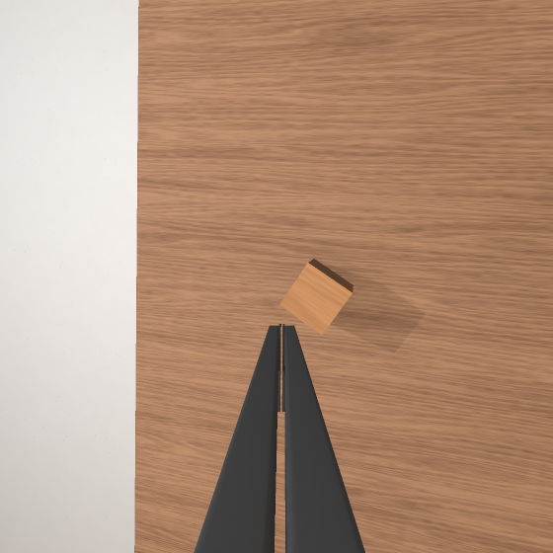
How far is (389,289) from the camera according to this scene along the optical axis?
11.29 inches

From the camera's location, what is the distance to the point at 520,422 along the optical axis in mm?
278

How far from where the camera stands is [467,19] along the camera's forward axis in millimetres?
254

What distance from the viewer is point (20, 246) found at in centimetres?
114.8

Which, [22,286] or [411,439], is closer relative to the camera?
[411,439]

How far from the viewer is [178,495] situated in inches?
13.86

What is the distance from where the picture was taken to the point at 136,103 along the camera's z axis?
1.007 m

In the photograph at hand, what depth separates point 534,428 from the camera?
276mm

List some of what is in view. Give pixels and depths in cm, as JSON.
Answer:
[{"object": "block", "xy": [317, 295], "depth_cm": 26.1}]

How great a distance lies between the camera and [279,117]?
289 millimetres

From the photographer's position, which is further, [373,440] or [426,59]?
[373,440]

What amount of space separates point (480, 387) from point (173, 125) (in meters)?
0.321

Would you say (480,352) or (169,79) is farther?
(169,79)

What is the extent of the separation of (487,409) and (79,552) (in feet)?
4.976

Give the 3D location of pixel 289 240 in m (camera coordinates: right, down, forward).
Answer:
(0.011, -0.029, 0.299)

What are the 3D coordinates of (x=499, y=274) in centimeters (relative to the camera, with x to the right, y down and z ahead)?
(16.2, -0.2, 26.9)

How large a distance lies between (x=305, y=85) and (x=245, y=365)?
0.760ft

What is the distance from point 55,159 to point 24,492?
1.120 metres
